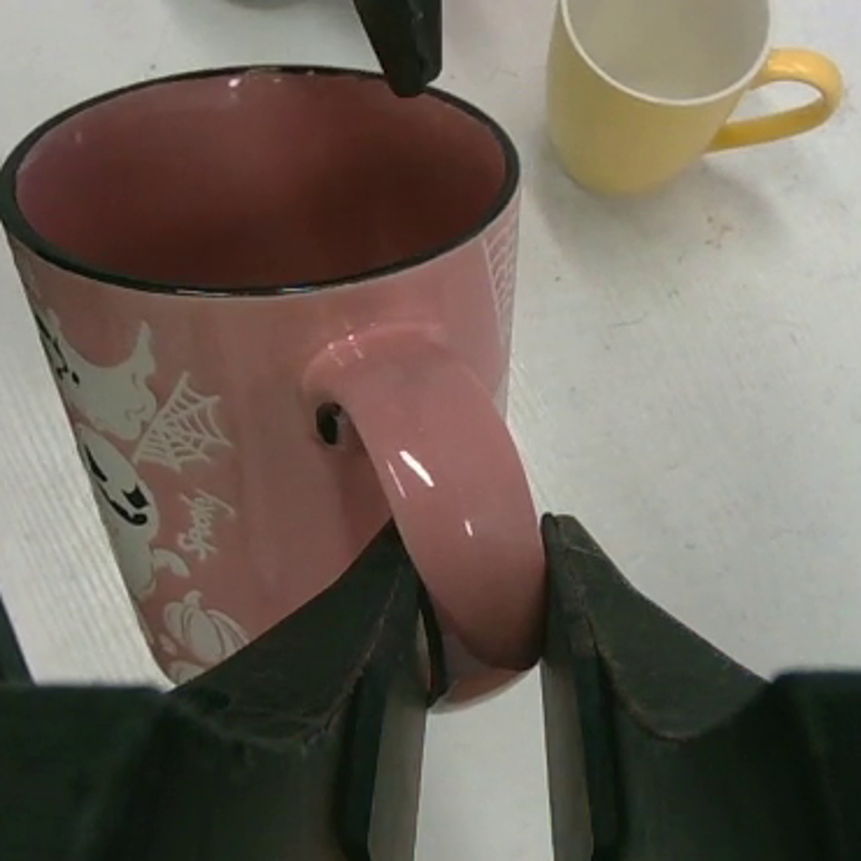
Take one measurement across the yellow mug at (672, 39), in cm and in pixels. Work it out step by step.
Actual size ≈ 8.7 cm
Edges: (548, 86), (768, 4)
Size in pixels = sqrt((768 - 548)^2 + (86 - 4)^2) = 235 px
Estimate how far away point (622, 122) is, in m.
0.347
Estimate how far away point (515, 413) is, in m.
0.402
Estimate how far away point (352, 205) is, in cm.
19.2
